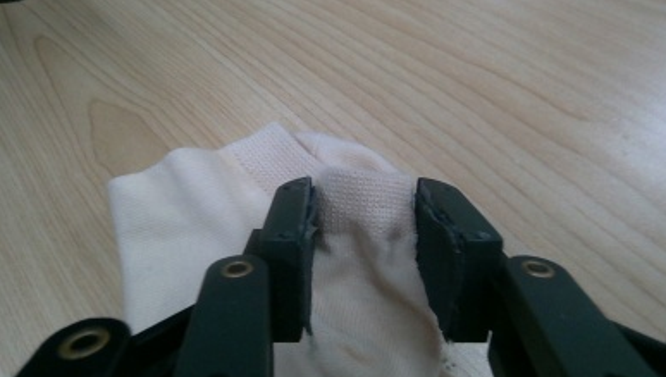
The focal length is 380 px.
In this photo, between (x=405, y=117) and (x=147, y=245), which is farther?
(x=405, y=117)

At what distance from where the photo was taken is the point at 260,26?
6.84 inches

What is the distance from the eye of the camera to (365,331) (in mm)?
84

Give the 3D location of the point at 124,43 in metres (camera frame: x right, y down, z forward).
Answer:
(-0.096, -0.067, 0.173)

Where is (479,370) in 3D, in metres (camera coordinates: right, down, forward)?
(0.039, 0.048, 0.098)

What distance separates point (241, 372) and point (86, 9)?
21.3 centimetres

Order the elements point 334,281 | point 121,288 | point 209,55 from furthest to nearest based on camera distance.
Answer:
point 209,55
point 121,288
point 334,281

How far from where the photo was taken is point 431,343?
8.4cm

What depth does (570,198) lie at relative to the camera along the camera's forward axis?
12.2 cm

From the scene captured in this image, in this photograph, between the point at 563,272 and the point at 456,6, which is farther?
the point at 456,6

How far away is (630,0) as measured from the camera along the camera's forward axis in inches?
6.67

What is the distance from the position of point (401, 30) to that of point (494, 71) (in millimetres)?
45

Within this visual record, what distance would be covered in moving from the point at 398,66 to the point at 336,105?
3.3cm

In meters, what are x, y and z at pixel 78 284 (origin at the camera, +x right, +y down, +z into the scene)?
(-0.079, 0.030, 0.116)

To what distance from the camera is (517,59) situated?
0.155 metres

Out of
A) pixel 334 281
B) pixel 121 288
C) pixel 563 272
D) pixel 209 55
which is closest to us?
pixel 563 272

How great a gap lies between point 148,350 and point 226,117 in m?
0.103

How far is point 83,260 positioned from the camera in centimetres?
12.0

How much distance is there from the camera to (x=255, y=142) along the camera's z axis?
13.9 cm

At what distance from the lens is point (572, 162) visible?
0.422ft

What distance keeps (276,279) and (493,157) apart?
9.5 cm

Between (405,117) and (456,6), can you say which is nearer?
(405,117)

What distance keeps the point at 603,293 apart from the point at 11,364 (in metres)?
0.169
